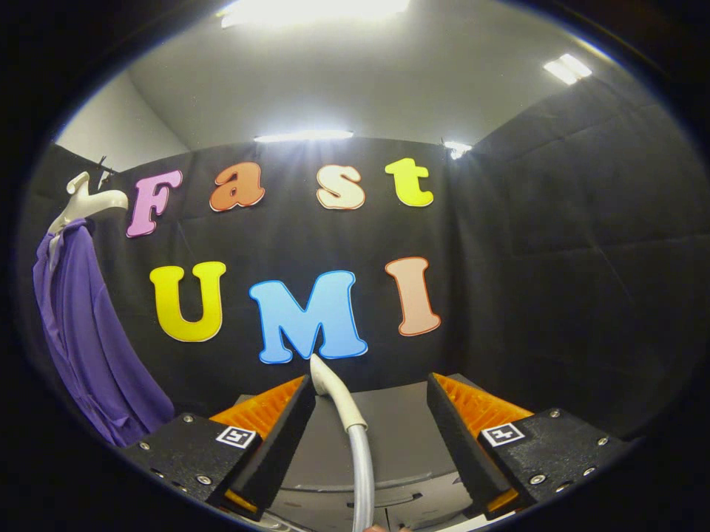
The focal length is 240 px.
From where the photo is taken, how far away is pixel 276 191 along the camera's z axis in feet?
2.782

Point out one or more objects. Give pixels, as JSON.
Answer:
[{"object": "white hanger", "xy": [90, 202]}, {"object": "purple garment", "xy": [85, 332]}]

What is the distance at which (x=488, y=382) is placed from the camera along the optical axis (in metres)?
0.682

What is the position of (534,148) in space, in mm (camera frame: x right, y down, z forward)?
(606, -479, 568)

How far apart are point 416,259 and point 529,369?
597mm

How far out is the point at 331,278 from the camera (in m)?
0.785

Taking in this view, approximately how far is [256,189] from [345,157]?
0.400 metres

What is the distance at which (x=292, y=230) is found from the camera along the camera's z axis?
818 millimetres

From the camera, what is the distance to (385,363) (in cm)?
73.1

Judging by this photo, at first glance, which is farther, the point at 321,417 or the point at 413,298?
the point at 413,298

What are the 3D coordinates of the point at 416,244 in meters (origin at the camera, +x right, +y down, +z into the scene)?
(0.226, -0.093, 0.868)

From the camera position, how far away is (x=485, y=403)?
89 millimetres

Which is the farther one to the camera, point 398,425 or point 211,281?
point 211,281

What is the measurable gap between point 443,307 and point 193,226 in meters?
0.989

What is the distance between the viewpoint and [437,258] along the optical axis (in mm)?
861

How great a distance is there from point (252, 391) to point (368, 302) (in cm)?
53.3

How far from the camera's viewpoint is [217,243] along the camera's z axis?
0.761 meters

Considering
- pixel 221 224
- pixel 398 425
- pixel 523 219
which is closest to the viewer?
pixel 398 425
